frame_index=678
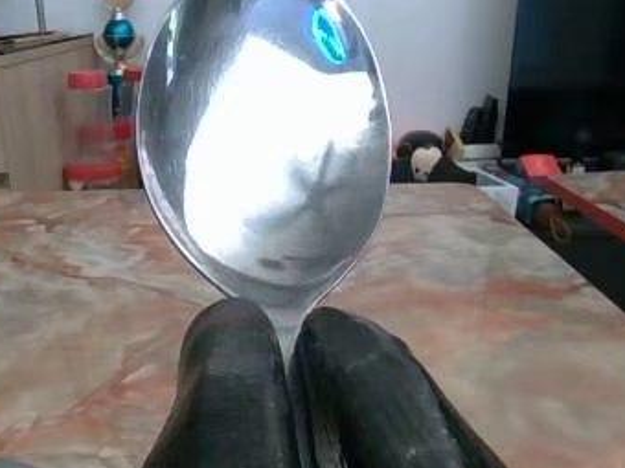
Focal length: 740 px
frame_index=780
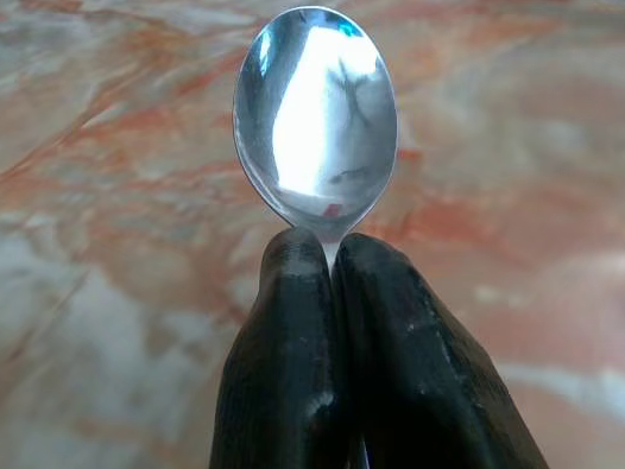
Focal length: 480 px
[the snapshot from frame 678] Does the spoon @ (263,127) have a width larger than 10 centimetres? Nope.
